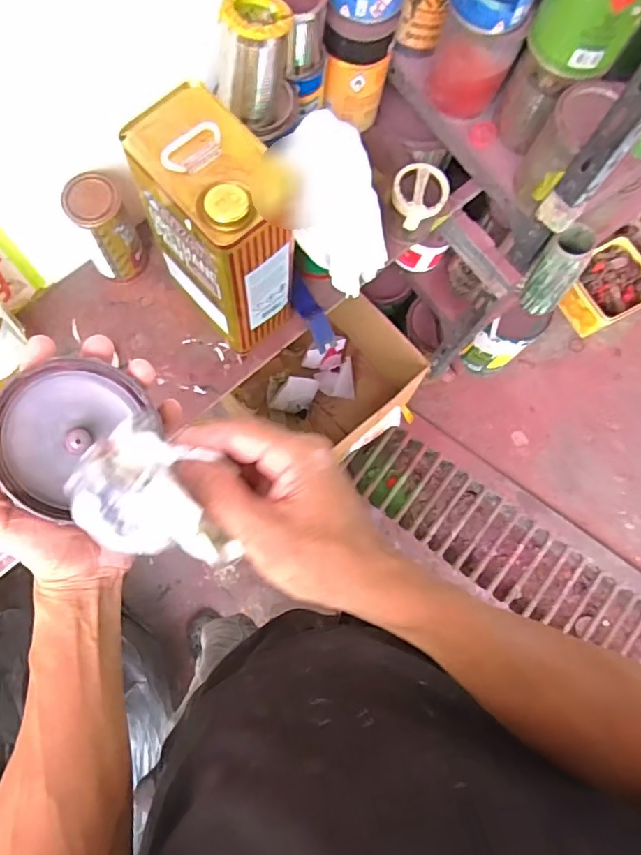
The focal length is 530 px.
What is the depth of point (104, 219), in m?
0.658
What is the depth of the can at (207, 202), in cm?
62.5
